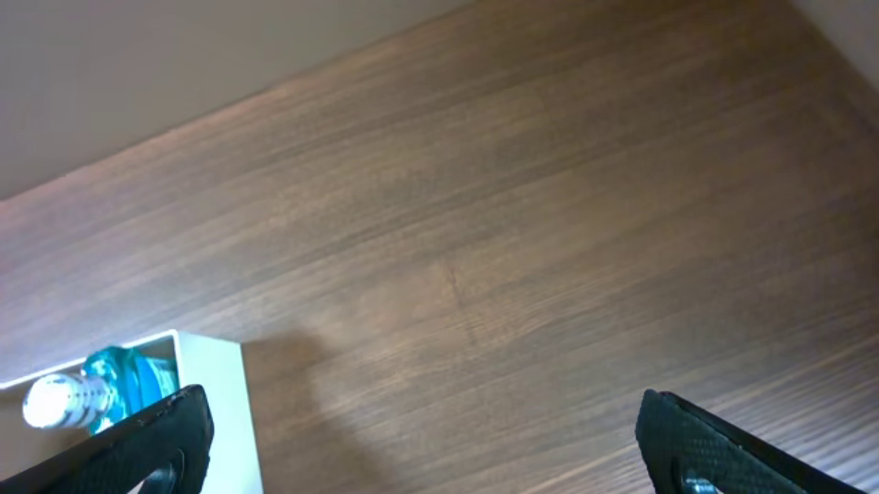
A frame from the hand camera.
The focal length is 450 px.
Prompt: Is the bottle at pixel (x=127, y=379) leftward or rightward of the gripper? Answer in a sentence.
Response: Horizontally, the bottle at pixel (x=127, y=379) is offset from the gripper to the left.

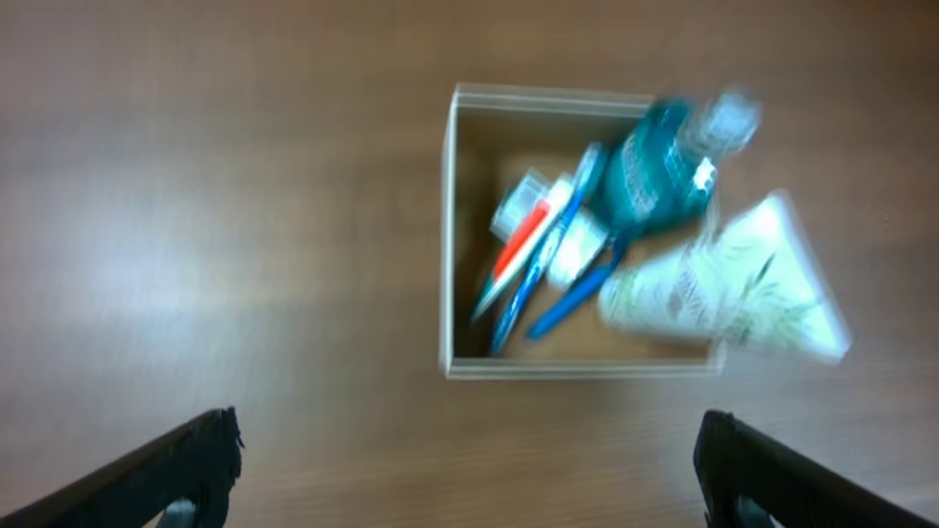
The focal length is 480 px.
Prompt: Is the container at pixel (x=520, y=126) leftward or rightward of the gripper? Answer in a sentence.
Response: Horizontally, the container at pixel (x=520, y=126) is offset from the gripper to the right.

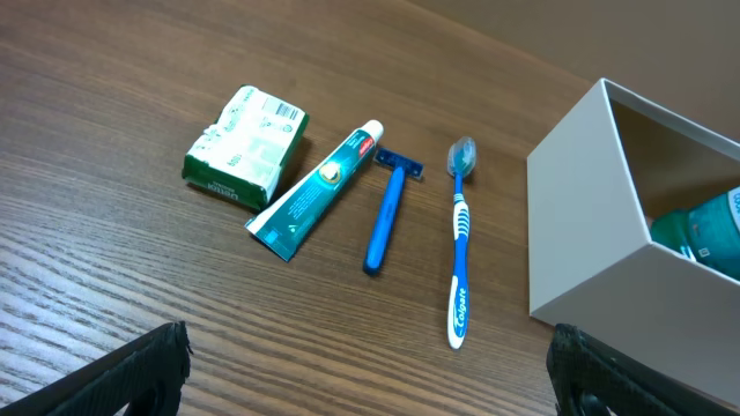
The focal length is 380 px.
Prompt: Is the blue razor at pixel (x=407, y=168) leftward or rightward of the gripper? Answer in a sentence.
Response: Horizontally, the blue razor at pixel (x=407, y=168) is offset from the gripper to the right.

